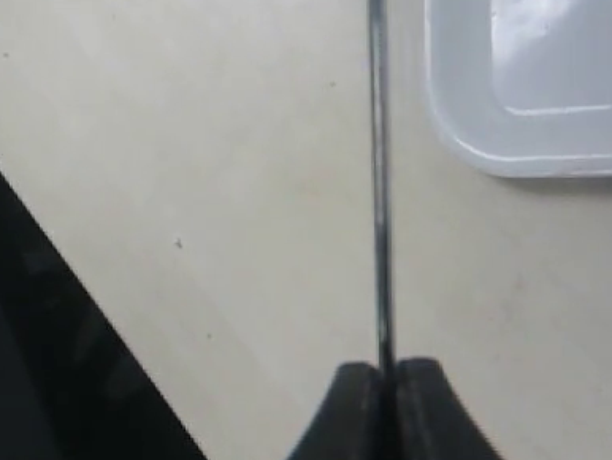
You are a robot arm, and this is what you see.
Operator: From where this photo was taken, how far away is the skewer @ (378, 146)?
A) 25.7 cm
B) 13.5 cm
Robot: A)
Operator: From where this photo was taken, how far away is pixel (73, 24)?
A) 35.7 cm
B) 19.7 cm
Robot: A)
Operator: From where this photo was taken, how far away is pixel (61, 141)?
A) 13.2 cm
B) 21.8 cm
C) 59.4 cm
D) 36.0 cm
Robot: D)
